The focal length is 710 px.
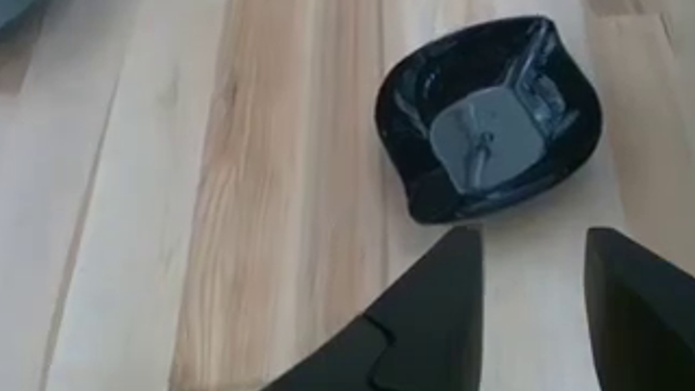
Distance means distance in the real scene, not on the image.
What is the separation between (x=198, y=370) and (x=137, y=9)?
7.26 inches

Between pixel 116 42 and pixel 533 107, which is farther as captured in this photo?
pixel 116 42

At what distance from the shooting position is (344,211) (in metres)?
0.292

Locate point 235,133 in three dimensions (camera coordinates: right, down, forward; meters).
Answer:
(-0.047, -0.027, 0.318)

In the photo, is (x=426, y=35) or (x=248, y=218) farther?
(x=426, y=35)

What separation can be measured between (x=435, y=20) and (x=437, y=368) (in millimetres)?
290

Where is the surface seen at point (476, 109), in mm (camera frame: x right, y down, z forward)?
(56, -37, 300)

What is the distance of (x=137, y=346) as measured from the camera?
0.910 feet

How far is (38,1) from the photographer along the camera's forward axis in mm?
360

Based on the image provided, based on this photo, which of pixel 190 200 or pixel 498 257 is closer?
pixel 498 257

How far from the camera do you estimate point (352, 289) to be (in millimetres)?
276

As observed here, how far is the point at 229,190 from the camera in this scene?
11.97 inches

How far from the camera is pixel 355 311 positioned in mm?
272

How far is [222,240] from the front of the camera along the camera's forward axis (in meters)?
0.293

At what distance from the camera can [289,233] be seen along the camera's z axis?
29.1cm

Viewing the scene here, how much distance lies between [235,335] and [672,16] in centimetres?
24.5

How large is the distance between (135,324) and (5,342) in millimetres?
47

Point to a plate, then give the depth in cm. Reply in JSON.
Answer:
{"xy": [489, 142], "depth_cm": 29.0}
